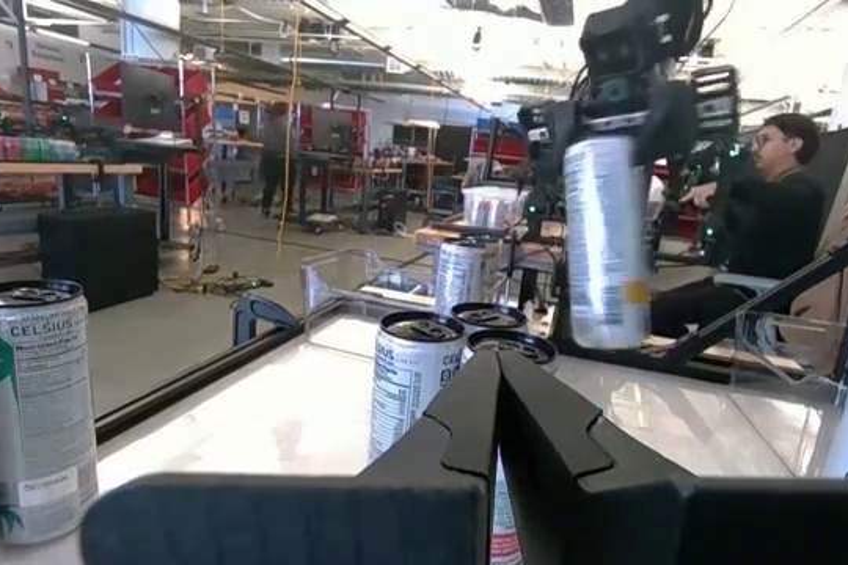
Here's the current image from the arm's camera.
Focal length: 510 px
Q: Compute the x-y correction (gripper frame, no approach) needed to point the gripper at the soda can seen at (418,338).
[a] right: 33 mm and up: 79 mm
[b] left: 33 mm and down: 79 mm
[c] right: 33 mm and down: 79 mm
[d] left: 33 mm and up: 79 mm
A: b
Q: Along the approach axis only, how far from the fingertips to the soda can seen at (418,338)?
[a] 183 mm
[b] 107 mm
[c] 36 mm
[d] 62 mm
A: a
